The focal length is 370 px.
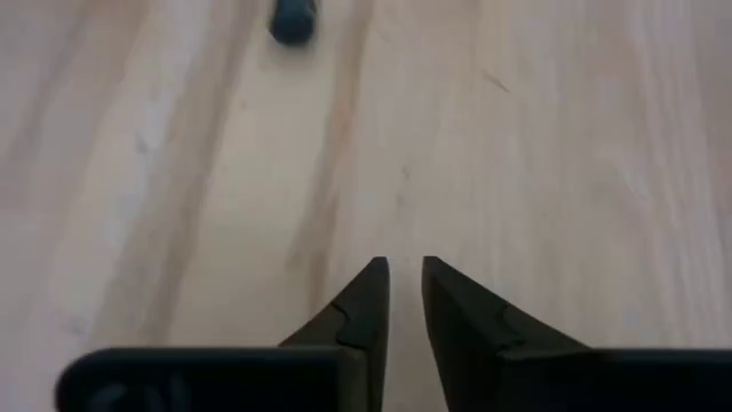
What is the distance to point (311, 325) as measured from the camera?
0.065 meters

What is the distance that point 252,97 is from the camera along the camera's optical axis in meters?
0.145

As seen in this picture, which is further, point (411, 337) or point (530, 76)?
point (530, 76)

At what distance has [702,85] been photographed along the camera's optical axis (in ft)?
0.494

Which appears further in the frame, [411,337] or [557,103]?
[557,103]

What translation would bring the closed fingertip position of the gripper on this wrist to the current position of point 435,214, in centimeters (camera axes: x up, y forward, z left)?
(1.6, 2.3, -1.3)

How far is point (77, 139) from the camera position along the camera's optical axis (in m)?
0.138

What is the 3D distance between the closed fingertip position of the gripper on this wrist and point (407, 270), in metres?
0.018

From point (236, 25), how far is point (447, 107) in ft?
0.308

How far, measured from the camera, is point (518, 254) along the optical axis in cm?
12.9

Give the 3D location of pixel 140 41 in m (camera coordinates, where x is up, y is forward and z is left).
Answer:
(0.068, 0.151, 0.093)

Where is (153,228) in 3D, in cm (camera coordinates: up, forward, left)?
(-0.7, 12.9, 7.5)

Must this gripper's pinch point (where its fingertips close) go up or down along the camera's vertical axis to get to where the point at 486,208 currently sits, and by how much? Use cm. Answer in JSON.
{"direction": "up", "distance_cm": 1.8}

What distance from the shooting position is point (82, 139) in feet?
0.454

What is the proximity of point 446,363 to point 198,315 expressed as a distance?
3.25 inches

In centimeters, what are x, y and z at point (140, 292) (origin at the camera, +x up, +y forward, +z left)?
(-2.8, 12.3, 7.6)

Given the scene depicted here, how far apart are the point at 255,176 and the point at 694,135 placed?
169mm

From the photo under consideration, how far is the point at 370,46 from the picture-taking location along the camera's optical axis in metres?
0.152

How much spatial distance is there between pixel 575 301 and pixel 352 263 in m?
0.077

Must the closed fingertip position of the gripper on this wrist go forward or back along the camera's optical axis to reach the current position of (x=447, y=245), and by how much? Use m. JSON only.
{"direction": "forward", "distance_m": 0.020}

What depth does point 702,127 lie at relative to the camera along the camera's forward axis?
0.145 m

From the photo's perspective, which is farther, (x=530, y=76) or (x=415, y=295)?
(x=530, y=76)

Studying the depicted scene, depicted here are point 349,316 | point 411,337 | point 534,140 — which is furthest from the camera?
point 534,140

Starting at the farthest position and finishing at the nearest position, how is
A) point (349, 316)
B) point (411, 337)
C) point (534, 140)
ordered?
point (534, 140)
point (411, 337)
point (349, 316)

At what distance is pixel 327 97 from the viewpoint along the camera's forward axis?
0.145 meters

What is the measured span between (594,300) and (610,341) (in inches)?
0.53
